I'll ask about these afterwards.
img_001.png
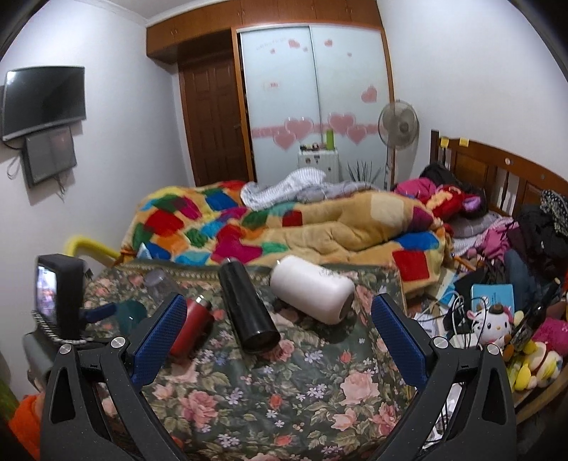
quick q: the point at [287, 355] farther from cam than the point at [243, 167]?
No
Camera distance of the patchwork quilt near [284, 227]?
33.0 in
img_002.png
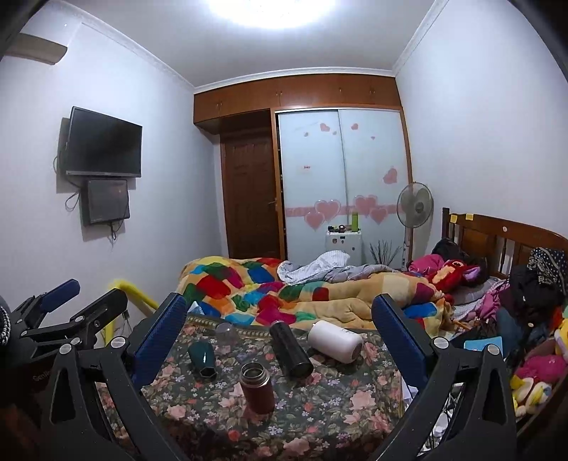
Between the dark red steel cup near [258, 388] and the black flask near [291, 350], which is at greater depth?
The black flask
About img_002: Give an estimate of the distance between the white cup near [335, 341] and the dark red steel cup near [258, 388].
9.2 in
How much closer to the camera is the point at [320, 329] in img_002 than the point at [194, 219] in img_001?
16.0 in
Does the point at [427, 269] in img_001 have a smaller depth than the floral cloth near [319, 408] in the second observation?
No
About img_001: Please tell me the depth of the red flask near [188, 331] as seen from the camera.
12.2 in
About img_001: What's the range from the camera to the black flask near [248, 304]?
13.0 in
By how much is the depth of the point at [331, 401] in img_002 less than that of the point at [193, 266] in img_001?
11.5 in
